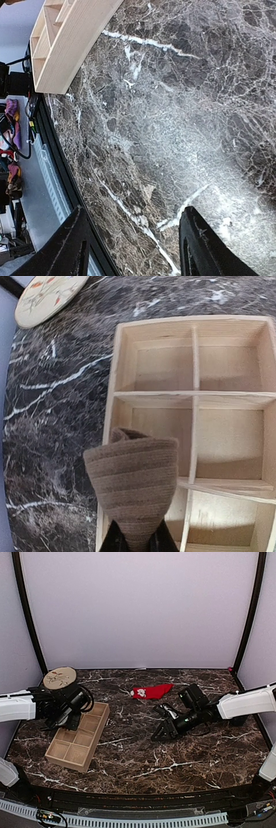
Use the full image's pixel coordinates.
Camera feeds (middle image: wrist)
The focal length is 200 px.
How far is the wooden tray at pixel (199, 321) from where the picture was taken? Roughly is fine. About 17cm.
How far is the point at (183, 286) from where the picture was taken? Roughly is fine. About 24cm.
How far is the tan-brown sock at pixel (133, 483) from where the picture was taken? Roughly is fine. About 7cm.
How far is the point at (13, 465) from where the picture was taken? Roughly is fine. About 28cm.
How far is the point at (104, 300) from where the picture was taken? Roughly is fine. About 28cm.
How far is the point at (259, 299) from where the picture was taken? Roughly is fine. About 20cm.
